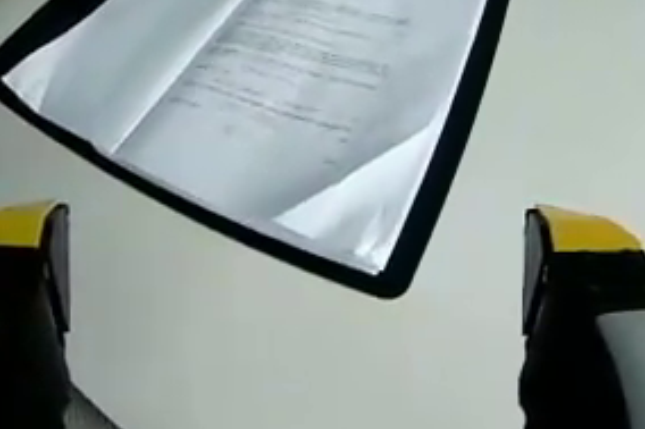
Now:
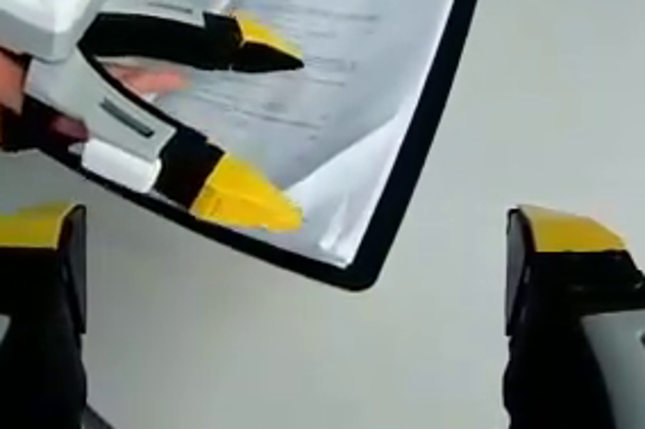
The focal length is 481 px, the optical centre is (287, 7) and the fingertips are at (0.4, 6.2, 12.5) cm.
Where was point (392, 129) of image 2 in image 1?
[425, 137]
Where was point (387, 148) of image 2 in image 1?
[419, 157]
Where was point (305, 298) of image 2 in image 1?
[334, 304]
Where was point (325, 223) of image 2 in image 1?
[360, 231]
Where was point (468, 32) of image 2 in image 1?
[498, 43]
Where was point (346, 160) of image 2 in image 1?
[379, 167]
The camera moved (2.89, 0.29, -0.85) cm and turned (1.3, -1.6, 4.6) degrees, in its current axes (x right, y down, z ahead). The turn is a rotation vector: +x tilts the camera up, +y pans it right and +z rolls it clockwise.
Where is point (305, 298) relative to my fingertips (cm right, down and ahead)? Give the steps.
Same point in image 1: (334, 304)
Lens distortion: too large to triangulate
Estimated depth ≈ 19.2 cm
Right of the camera ≈ 0.8 cm
Down from the camera ≈ 13.4 cm
From the fingertips = (right, down, depth) - fingertips = (0.8, 13.4, 19.2) - (0.4, 6.2, 12.5) = (0.4, 7.2, 6.7) cm
Would the fingertips close on that exact spot? no
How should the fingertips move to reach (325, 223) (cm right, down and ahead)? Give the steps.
Same point in image 1: (360, 231)
Lens distortion: noticeable, but triangulation still works here
Without the rotation = (360, 231) rotated by (-1.3, 1.6, -4.6) degrees = (393, 238)
Disparity in x = 393 - 325 = 68 px
Pixels from centre = 393 - 287 = 106 px
Depth = (focal length × move right - pixels from centre × move ahead) / disparity = (481 × 2.89 - 106 × (-0.85)) / 68 = (1390.09 - (-90.1)) / 68 = 1480.19 / 68 = 21.8 cm
Right of the camera ≈ 1.9 cm
Down from the camera ≈ 10.6 cm
From the fingertips = (right, down, depth) - fingertips = (1.9, 10.6, 21.8) - (0.4, 6.2, 12.5) = (1.5, 4.4, 9.3) cm
Would the fingertips close on that exact spot? no
